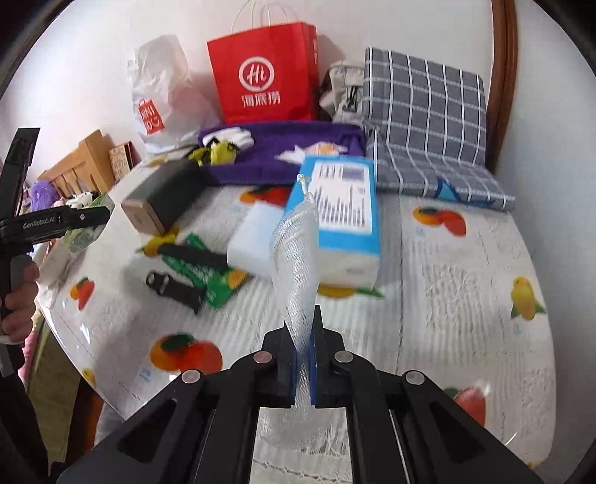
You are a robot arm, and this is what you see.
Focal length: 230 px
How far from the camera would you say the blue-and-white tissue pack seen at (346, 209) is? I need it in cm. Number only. 20.4
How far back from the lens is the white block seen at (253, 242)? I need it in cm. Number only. 21.8
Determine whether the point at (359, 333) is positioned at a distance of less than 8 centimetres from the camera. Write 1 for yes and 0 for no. 0
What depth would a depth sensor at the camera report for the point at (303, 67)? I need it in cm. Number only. 36.1
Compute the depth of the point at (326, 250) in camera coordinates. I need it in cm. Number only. 18.1
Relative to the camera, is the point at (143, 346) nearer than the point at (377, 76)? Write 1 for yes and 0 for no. 1
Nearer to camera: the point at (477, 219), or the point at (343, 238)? point at (343, 238)
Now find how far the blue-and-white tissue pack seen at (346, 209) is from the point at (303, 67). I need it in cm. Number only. 38.0
